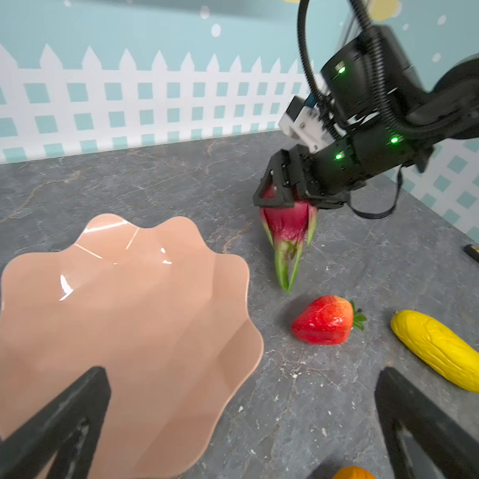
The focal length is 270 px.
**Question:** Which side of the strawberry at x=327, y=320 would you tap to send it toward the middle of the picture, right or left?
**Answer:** right

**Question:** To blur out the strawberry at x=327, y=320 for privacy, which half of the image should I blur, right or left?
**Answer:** right

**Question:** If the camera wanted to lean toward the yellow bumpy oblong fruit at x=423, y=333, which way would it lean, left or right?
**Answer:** right

